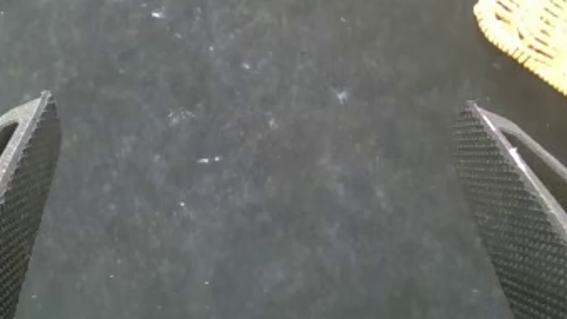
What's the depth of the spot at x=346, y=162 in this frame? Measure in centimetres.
Depth: 25.7 centimetres.
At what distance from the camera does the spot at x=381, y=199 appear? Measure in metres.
Roughly 0.249 metres.
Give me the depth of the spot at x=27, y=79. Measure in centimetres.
Estimated at 28.4 centimetres.
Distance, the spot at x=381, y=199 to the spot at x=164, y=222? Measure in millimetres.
Close to 98 millimetres.
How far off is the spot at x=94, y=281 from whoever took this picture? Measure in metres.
About 0.233 metres from the camera.
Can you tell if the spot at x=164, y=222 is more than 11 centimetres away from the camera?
Yes.
